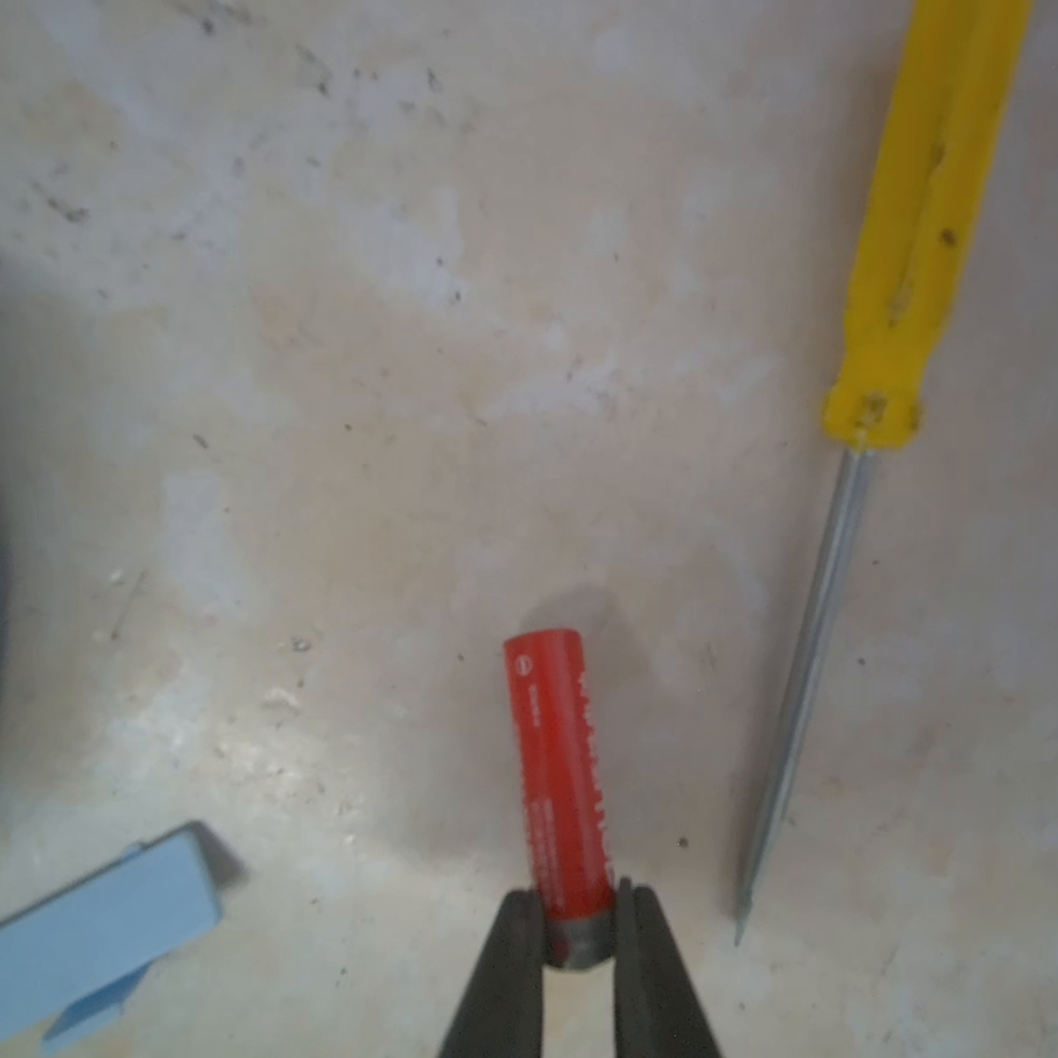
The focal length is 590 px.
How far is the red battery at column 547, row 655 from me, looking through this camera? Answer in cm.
9.2
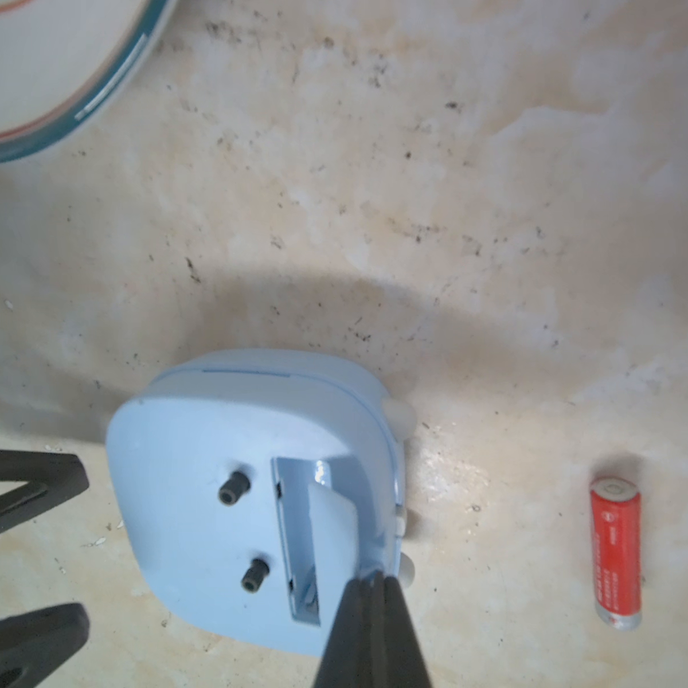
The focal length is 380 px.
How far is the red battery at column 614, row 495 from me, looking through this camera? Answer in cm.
11.9
